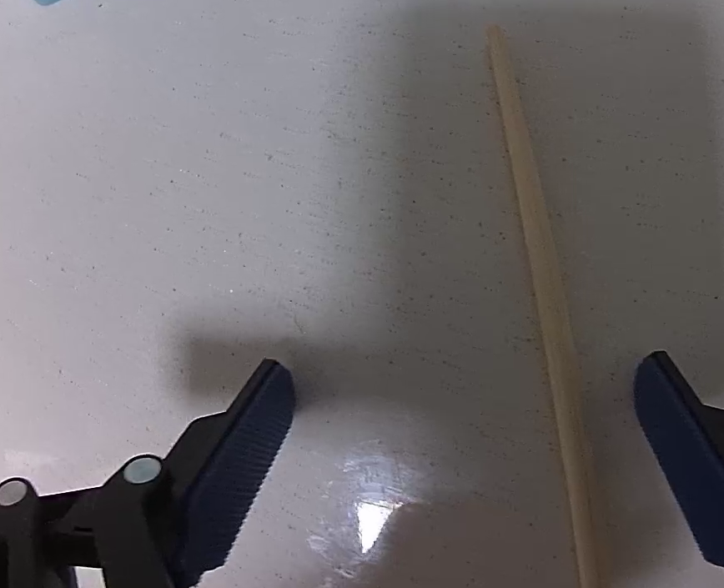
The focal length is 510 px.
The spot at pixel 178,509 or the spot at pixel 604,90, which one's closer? The spot at pixel 178,509
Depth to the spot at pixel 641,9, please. Approx. 115 mm
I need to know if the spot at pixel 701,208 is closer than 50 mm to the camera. No
